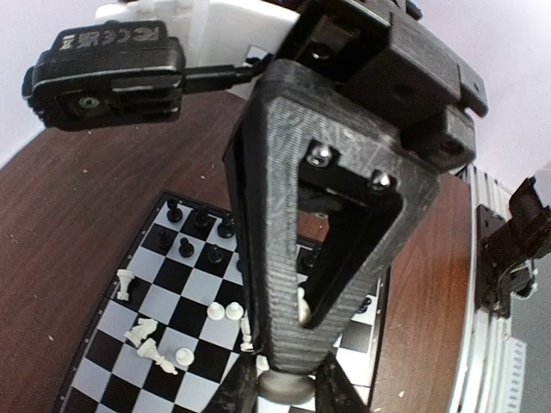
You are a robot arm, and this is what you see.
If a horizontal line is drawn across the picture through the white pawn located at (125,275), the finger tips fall below it.
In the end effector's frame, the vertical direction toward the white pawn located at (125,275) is down.
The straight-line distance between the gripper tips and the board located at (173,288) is 19.7 centimeters.
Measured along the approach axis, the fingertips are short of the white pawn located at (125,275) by 13.1 centimeters.
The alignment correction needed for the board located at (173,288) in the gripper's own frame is 10.8 centimeters to the left and 8.4 centimeters down.
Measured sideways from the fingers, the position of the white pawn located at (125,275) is 15.0 centimeters to the left.
